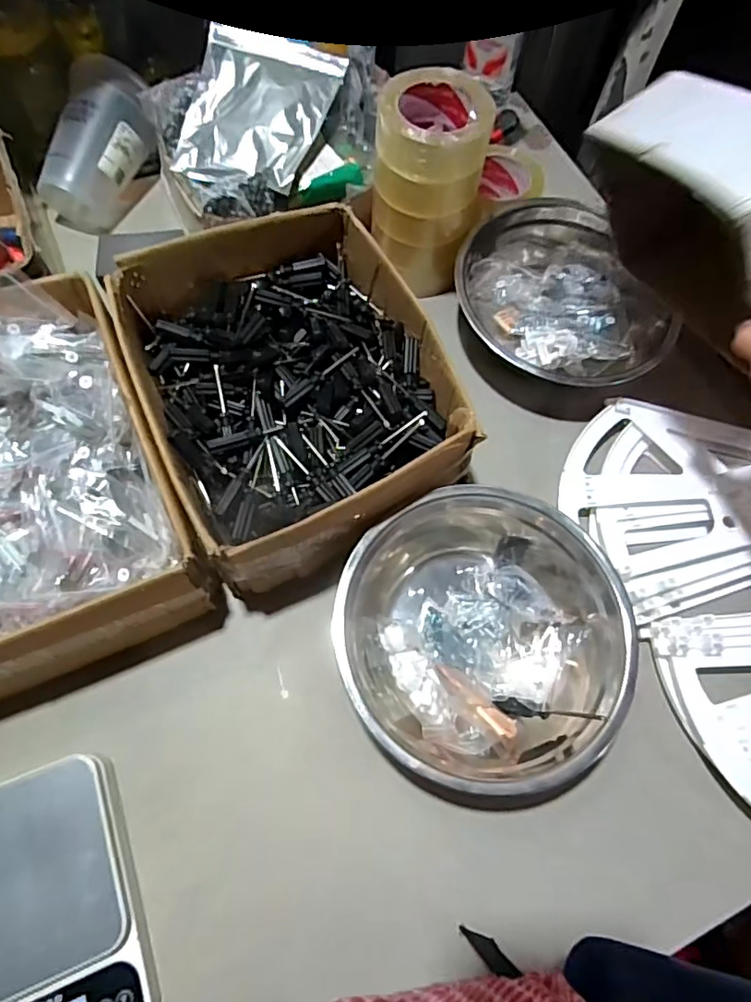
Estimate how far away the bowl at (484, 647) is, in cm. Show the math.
Endpoints: (484, 486), (484, 809)
True size ≈ 29.1 cm
Size in pixels = 809 - 486 = 323 px
Focal length ≈ 570 px
Depth = focal length · true size / size in pixels = 570 · 29.1 / 323 = 51.4 cm
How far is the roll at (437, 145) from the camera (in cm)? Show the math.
Endpoints: (376, 123), (494, 123)
True size ≈ 11.6 cm
Size in pixels = 494 - 376 = 118 px
Depth = focal length · true size / size in pixels = 570 · 11.6 / 118 = 56.0 cm
